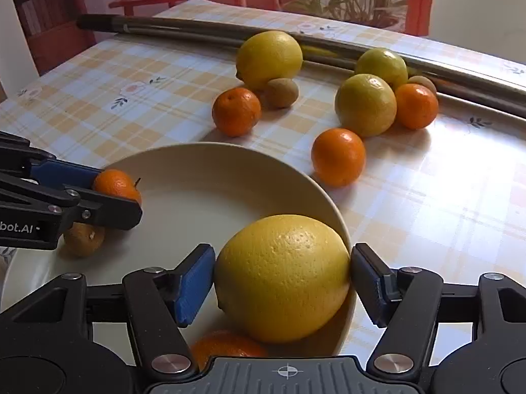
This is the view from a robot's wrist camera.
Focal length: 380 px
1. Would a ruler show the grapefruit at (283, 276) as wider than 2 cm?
Yes.
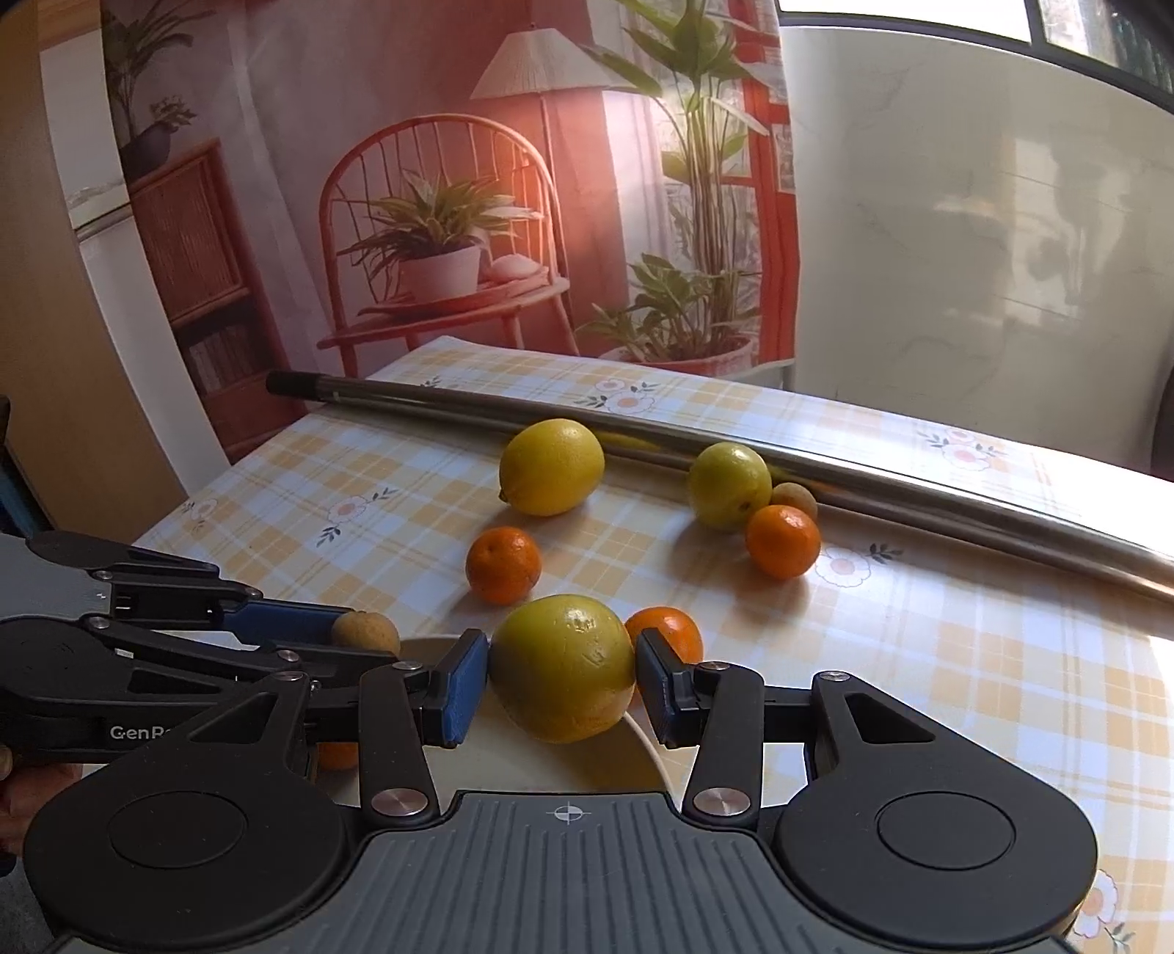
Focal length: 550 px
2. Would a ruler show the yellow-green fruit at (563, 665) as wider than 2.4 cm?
Yes.
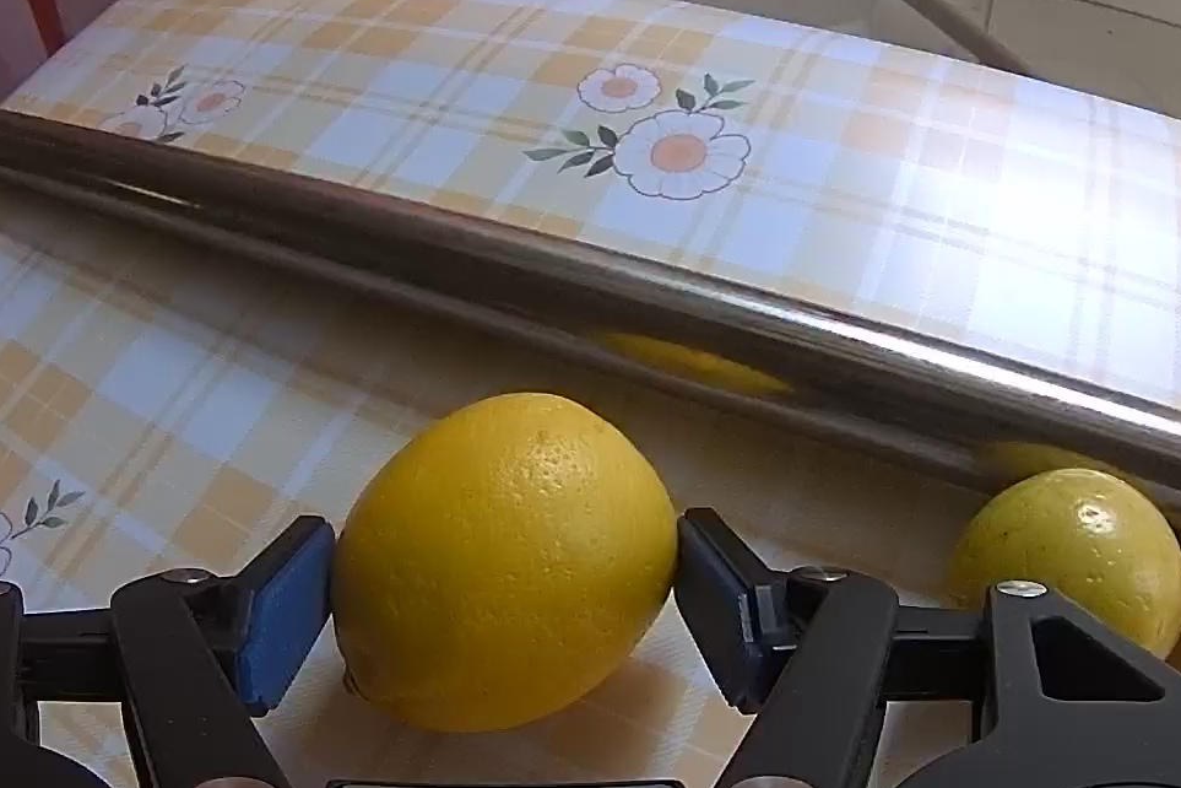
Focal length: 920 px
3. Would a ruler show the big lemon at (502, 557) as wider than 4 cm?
Yes.
